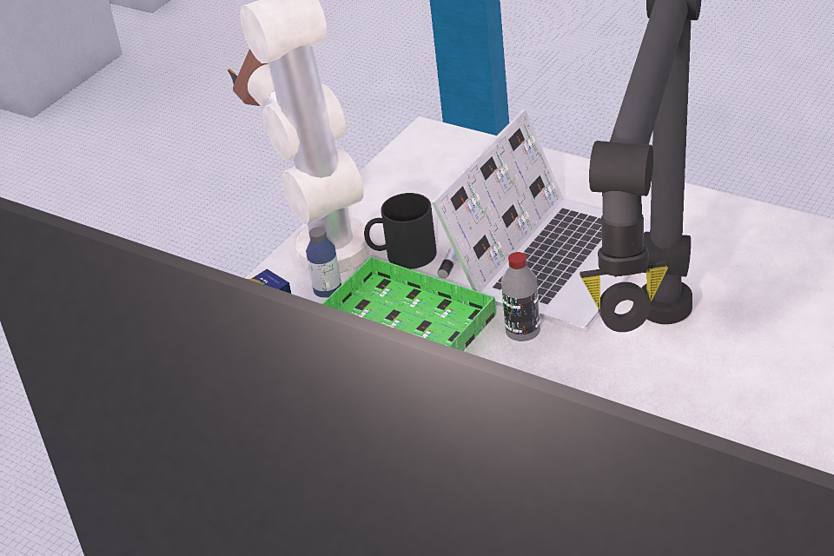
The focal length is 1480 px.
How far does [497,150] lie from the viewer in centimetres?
267.4

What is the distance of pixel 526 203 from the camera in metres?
2.731

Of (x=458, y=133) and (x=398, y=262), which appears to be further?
(x=458, y=133)

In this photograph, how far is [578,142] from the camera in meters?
4.349

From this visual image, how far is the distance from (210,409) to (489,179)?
0.805m

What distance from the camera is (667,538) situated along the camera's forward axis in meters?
1.684

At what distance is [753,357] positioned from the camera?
7.989 feet

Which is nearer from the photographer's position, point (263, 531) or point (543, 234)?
point (263, 531)

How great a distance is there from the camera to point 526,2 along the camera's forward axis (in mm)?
5062

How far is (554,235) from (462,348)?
0.339 metres

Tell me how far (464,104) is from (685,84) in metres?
1.755

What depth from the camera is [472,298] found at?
2.597m

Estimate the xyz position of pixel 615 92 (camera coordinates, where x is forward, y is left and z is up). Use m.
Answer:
(4.547, -0.608, 0.568)

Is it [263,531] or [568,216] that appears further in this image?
[568,216]

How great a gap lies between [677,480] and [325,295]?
116.2cm

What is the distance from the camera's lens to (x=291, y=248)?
9.200ft

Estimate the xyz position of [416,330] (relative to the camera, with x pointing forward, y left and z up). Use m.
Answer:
(2.573, 0.001, -0.091)
